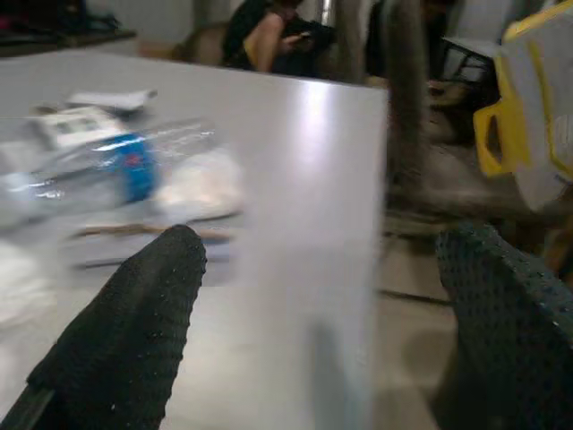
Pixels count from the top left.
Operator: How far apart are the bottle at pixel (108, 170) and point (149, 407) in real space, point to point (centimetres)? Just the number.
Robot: 24.9
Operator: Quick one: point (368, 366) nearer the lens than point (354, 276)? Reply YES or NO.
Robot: YES
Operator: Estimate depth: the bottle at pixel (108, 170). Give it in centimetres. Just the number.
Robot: 27.7
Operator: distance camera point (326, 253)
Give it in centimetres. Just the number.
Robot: 25.9
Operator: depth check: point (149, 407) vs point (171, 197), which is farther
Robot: point (171, 197)
